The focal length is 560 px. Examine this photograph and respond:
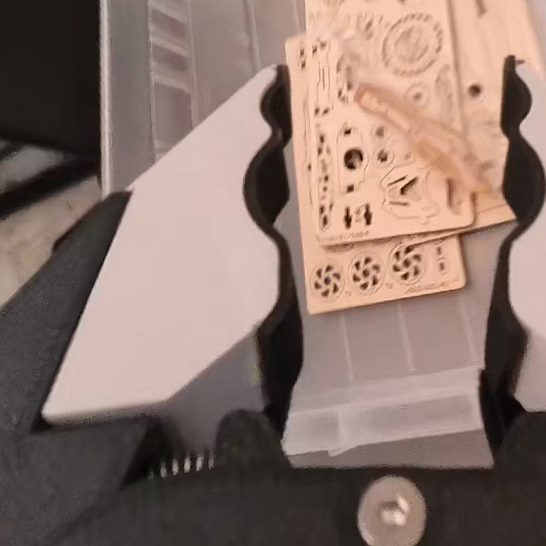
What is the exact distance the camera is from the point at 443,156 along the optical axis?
0.27m

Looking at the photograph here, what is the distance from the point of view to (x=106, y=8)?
0.29 m

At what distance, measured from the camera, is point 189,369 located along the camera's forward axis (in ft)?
0.24

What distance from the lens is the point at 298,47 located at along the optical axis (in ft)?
1.07

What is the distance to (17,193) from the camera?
0.46 m

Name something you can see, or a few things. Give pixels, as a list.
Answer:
- clear plastic bin (134,35)

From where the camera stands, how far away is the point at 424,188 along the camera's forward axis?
10.72 inches

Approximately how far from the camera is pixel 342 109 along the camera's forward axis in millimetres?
301
